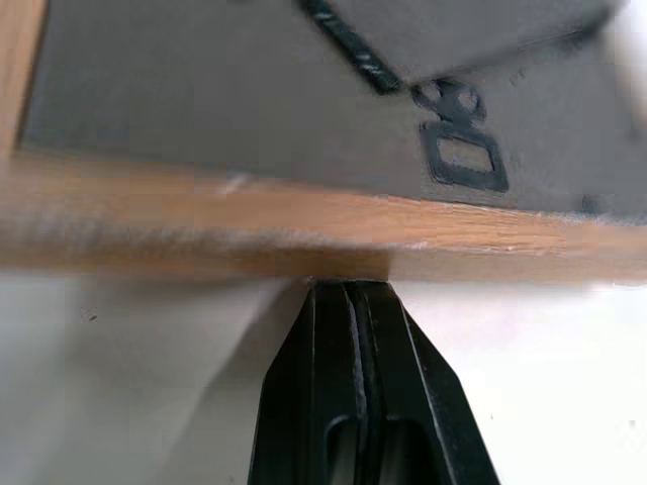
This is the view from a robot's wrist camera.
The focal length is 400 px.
Could you work out the distance between the spot at pixel (192,348) and the spot at pixel (530,125)?
1) 25.1 cm
2) 5.4 cm
3) 11.6 cm
4) 2.5 cm
3)
Work out how far the spot at pixel (517,325) is from the spot at pixel (60,303).
1) 57.7 cm
2) 126.4 cm
3) 26.4 cm
4) 12.1 cm
4)
depth from camera for the spot at pixel (451,230)
1) 15.0 cm
2) 7.3 cm
2)
Can you measure the spot at pixel (451,230) to the spot at pixel (396,141)?
1) 3.1 cm
2) 4.6 cm
1)
